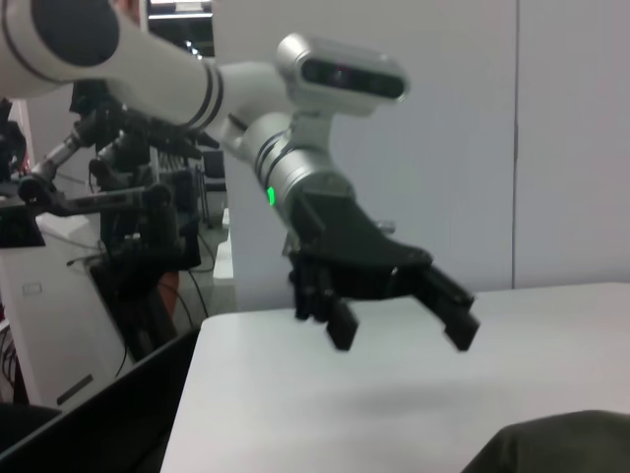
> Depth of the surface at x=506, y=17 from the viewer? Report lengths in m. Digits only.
0.780
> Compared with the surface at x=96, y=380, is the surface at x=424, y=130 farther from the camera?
Nope
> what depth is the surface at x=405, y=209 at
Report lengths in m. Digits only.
0.838
